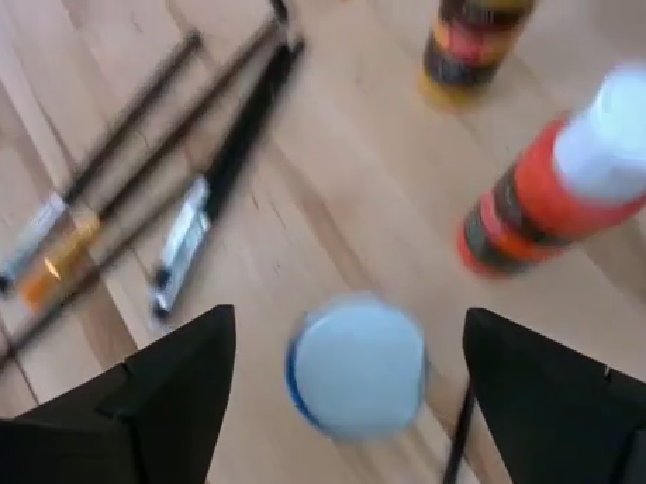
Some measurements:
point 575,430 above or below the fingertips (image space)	below
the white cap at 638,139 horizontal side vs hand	right
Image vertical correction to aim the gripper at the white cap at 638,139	up
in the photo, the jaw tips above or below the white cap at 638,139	below
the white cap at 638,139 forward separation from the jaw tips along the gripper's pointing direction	0.8 cm
